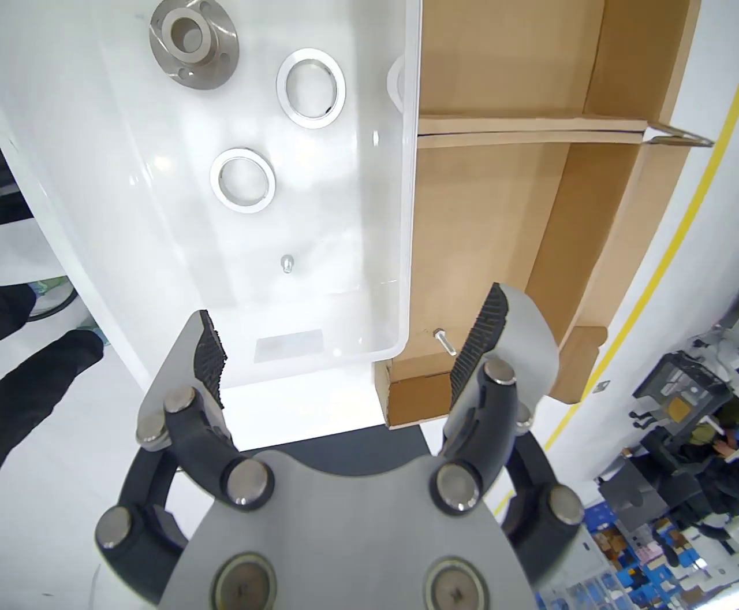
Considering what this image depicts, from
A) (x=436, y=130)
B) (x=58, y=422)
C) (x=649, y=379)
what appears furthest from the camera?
(x=649, y=379)

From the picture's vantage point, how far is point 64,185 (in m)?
0.146

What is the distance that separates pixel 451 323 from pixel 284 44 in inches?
12.75

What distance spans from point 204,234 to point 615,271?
584 mm

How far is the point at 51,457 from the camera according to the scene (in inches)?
53.57

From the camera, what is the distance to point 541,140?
0.624 feet

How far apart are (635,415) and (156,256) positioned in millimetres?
3775

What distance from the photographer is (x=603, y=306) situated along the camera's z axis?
0.460 meters

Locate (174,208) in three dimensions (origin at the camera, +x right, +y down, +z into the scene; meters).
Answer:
(-0.150, -0.072, 0.230)

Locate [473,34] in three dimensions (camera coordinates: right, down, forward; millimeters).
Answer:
(92, -200, 200)

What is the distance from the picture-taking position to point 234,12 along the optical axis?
0.566ft

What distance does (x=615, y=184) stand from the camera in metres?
0.233

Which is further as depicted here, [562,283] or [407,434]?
[407,434]

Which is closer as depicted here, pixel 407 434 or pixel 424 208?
pixel 424 208

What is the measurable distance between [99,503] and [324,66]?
262.2 cm

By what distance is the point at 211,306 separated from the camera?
0.928 ft

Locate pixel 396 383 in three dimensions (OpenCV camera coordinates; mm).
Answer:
(58, 126, 393)

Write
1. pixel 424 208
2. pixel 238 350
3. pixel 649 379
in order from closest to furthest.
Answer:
pixel 238 350, pixel 424 208, pixel 649 379

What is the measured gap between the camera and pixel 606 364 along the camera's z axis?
187.8cm

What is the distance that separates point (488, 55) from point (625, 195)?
0.567 feet

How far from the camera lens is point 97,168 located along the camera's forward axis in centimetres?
18.6

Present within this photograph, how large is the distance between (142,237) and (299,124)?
6.42 inches

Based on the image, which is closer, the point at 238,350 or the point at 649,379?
the point at 238,350
